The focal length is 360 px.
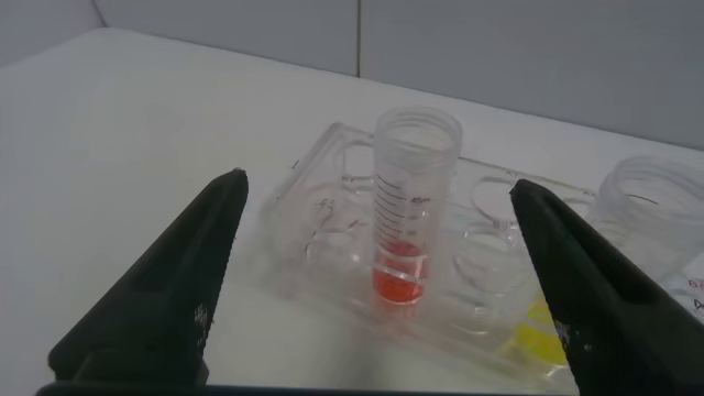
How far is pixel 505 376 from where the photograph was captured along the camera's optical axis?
0.581ft

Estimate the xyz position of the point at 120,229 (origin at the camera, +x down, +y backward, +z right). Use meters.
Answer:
(0.019, -0.245, -0.158)

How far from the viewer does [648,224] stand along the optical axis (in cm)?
19.9

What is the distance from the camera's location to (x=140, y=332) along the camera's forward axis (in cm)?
6.6

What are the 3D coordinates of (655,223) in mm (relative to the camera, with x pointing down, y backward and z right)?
(12, -198, 171)

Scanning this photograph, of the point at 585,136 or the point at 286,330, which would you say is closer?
the point at 286,330

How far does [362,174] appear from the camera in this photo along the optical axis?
278mm

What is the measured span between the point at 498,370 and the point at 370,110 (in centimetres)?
24.0

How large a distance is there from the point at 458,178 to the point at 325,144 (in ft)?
0.368

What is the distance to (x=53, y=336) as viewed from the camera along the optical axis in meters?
0.195

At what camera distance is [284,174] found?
0.915 feet

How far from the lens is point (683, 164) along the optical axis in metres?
0.286

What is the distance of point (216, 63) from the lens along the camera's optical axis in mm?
406

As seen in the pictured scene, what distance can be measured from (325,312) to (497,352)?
0.308ft

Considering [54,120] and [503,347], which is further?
[54,120]

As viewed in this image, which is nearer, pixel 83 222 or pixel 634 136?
pixel 83 222

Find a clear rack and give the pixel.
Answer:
(318, 237)

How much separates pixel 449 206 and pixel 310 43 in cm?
23.8
